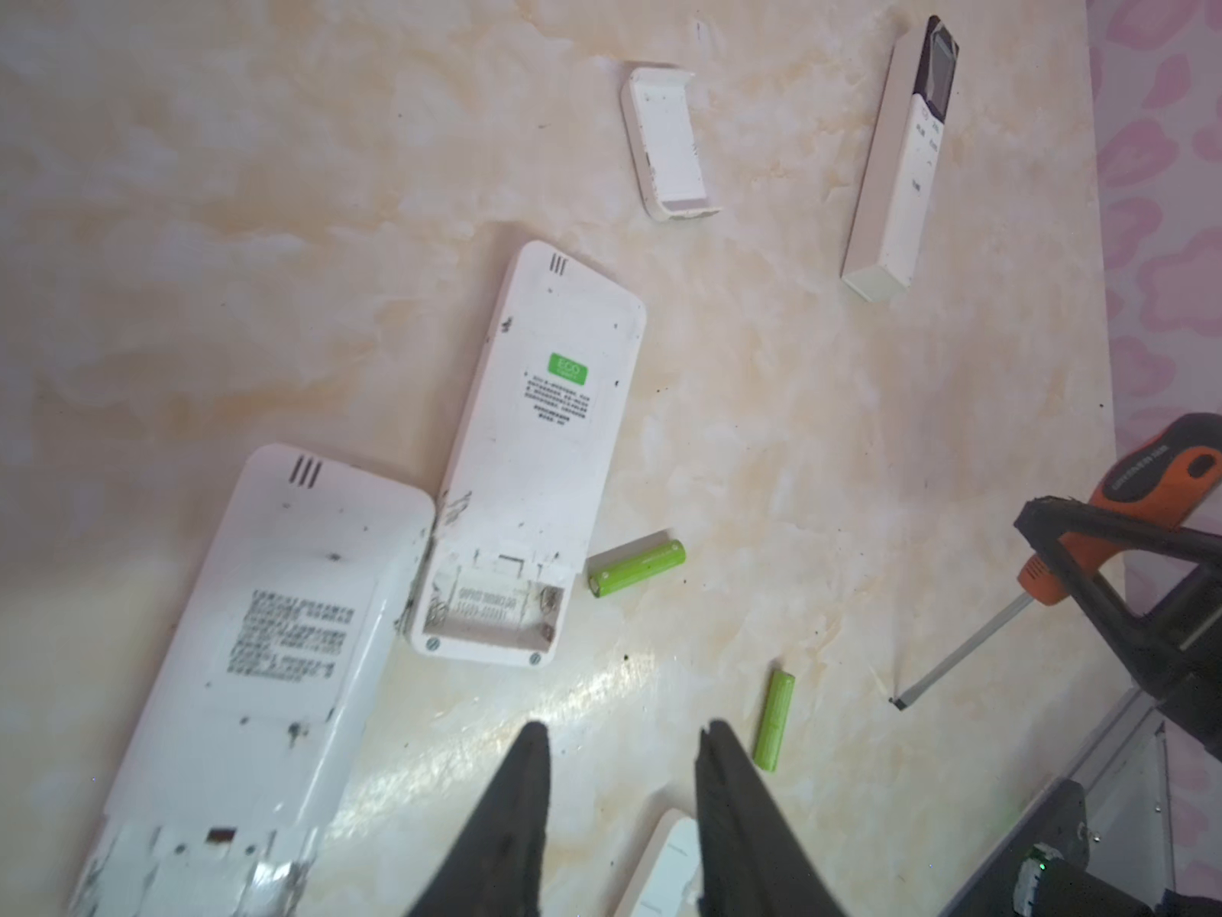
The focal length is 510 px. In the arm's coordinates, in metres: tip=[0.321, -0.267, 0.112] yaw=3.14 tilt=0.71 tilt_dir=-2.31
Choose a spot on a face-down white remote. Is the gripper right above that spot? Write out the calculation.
Face-down white remote: at (543, 445)
Spot straight below the gripper: (478, 625)
Offset right in the image: about 0.019 m
Offset up in the image: about 0.059 m
Image right, in the arm's axes = (cos(yaw), sin(yaw)) = (cos(3.14), sin(3.14)) = (-1.000, 0.002)
Image up, in the arm's axes = (-sin(yaw), cos(yaw)) = (-0.002, -1.000)
Move = offset right * image right + offset up * image up = 0.019 * (-1.000, 0.002) + 0.059 * (-0.002, -1.000) = (-0.019, -0.059) m
Target = tip + move = (0.321, -0.267) + (-0.019, -0.059) = (0.302, -0.326) m
Distance to move = sqrt((-0.019)^2 + (-0.059)^2) = 0.062 m
Lined up (within 0.02 m)? 0.062 >= 0.02, so no
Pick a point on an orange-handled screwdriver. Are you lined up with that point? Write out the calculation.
Orange-handled screwdriver: at (1171, 469)
Spot straight below the gripper: (478, 625)
Offset right in the image: about 0.268 m
Offset up in the image: about 0.050 m
Image right, in the arm's axes = (cos(yaw), sin(yaw)) = (cos(3.14), sin(3.14)) = (-1.000, 0.002)
Image up, in the arm's axes = (-sin(yaw), cos(yaw)) = (-0.002, -1.000)
Move = offset right * image right + offset up * image up = 0.268 * (-1.000, 0.002) + 0.050 * (-0.002, -1.000) = (-0.268, -0.049) m
Target = tip + move = (0.321, -0.267) + (-0.268, -0.049) = (0.053, -0.316) m
Distance to move = sqrt((-0.268)^2 + (-0.049)^2) = 0.272 m
Lined up (within 0.02 m)? 0.272 >= 0.02, so no
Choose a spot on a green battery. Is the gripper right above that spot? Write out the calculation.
Green battery: at (774, 717)
Spot straight below the gripper: (478, 625)
Offset right in the image: about 0.145 m
Offset up in the image: about -0.062 m
Image right, in the arm's axes = (cos(yaw), sin(yaw)) = (cos(3.14), sin(3.14)) = (-1.000, 0.002)
Image up, in the arm's axes = (-sin(yaw), cos(yaw)) = (-0.002, -1.000)
Move = offset right * image right + offset up * image up = 0.145 * (-1.000, 0.002) + (-0.062) * (-0.002, -1.000) = (-0.145, 0.062) m
Target = tip + move = (0.321, -0.267) + (-0.145, 0.062) = (0.176, -0.205) m
Distance to move = sqrt((-0.145)^2 + 0.062^2) = 0.158 m
Lined up (within 0.02 m)? 0.158 >= 0.02, so no
